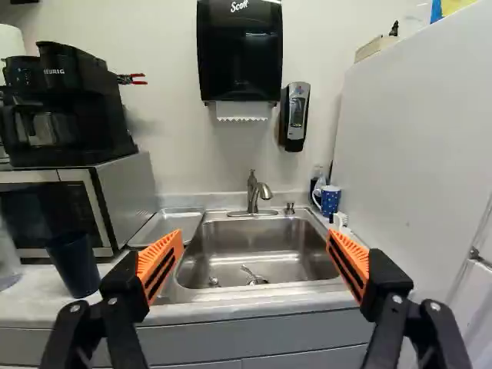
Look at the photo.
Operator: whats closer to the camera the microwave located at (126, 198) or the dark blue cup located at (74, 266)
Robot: dark blue cup
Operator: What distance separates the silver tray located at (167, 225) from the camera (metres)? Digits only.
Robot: 0.834
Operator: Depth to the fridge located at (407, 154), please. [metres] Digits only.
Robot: 0.507
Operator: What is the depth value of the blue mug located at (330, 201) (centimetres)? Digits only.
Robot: 86.3
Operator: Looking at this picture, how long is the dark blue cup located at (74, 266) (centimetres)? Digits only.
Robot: 17.1
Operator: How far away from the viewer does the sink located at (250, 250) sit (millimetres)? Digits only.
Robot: 926
